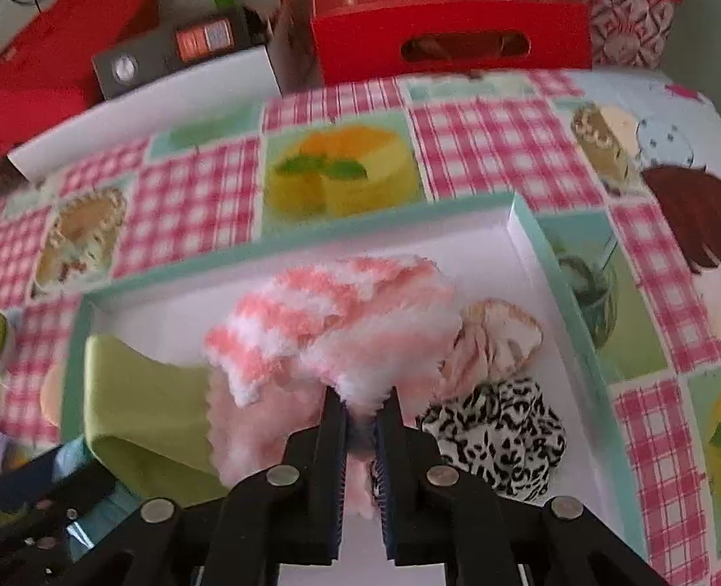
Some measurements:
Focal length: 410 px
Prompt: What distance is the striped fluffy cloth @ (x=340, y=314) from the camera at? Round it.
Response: 13 centimeters

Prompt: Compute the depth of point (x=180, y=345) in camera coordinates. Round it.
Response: 23 centimeters

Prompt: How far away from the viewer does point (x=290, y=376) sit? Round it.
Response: 13 centimeters

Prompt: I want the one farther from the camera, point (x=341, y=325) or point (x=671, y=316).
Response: Point (x=671, y=316)

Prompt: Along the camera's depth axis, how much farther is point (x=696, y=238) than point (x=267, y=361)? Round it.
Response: 8 centimeters

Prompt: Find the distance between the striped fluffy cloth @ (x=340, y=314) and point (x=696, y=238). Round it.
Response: 26 centimeters

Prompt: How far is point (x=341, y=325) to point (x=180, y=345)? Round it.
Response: 15 centimeters

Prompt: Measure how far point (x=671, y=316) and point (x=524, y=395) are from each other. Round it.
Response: 12 centimeters

